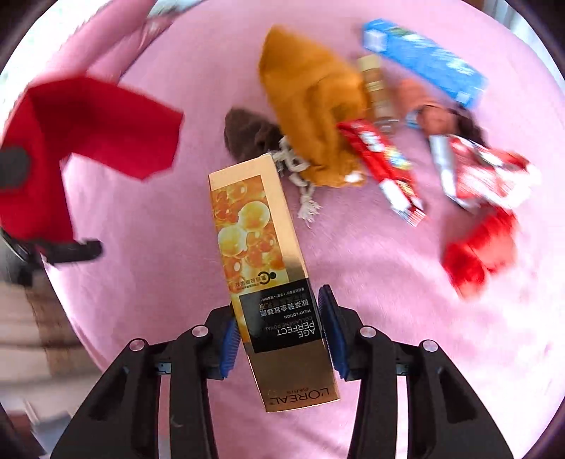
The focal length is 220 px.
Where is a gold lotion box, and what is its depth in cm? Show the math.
Location: (261, 254)
Opposite edges: (230, 296), (308, 275)
Size in pixels = √((308 - 230)² + (296 - 275)²) = 81 px
True size ≈ 3.7 cm
Depth = focal length × true size / size in pixels = 220 × 3.7 / 81 = 10.0 cm
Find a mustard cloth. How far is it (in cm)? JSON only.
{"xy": [314, 99], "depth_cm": 12.7}
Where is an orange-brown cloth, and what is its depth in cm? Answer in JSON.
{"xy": [420, 102], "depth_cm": 14.1}
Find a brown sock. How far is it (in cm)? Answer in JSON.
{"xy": [251, 134], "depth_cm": 17.6}
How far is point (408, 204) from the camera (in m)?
0.135
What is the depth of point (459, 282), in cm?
12.1
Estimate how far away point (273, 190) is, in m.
0.102
